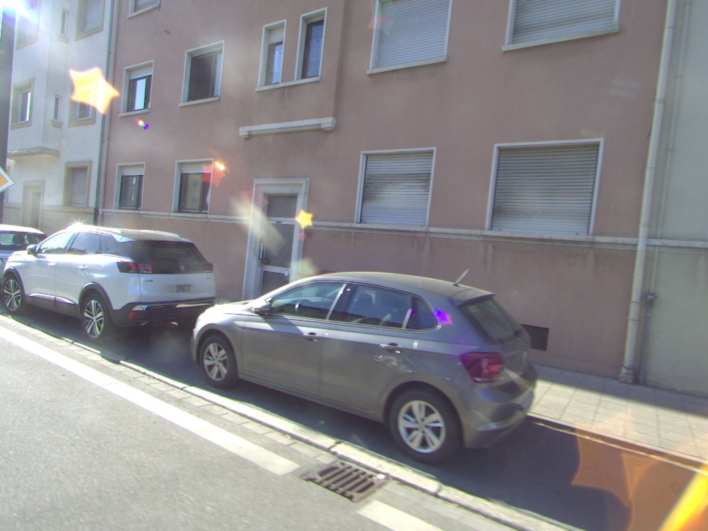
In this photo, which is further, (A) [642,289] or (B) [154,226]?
(B) [154,226]

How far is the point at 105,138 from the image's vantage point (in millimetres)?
14934

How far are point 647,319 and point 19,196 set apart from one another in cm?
2282

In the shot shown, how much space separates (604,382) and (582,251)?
6.39ft

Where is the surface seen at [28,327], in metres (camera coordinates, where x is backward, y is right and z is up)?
(-7.08, -5.30, -0.98)

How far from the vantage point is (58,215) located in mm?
16827

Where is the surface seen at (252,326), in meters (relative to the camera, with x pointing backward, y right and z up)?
(-4.60, -1.07, -0.62)

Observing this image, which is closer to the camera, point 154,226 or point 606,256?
point 606,256

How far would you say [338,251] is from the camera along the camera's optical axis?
31.1ft

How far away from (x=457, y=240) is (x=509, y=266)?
1036 mm

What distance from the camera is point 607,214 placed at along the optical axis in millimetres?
6738

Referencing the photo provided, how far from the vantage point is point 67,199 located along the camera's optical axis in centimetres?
1661

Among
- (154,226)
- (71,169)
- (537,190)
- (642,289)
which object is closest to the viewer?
(642,289)

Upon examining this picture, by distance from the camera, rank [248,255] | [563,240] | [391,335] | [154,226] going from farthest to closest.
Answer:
[154,226] → [248,255] → [563,240] → [391,335]

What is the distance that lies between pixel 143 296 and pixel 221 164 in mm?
6335

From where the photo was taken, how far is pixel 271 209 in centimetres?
1103

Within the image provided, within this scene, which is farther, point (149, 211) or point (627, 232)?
point (149, 211)

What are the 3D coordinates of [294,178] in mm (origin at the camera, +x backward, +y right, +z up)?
(-10275, -1385, 1949)

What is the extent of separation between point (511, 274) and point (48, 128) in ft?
58.0

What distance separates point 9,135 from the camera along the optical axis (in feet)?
59.2

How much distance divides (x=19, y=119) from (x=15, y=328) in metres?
15.6

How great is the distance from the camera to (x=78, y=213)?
1586cm

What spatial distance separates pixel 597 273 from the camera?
6772mm
